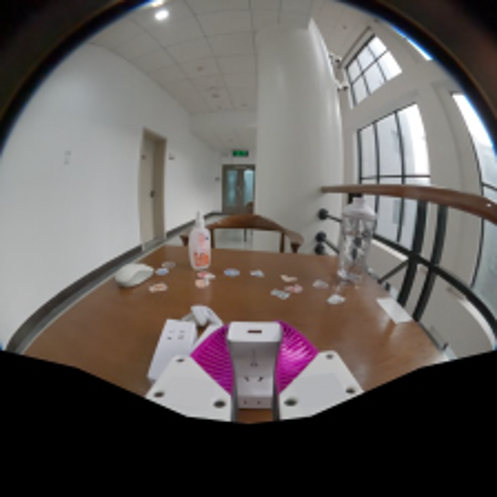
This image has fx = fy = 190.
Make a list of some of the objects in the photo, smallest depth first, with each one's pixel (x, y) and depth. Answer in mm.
white paper card: [389, 305], 326 mm
white computer mouse: [132, 274], 372 mm
clear plastic bottle: [358, 218], 386 mm
white spray bottle: [198, 238], 465 mm
wooden chair: [247, 220], 1170 mm

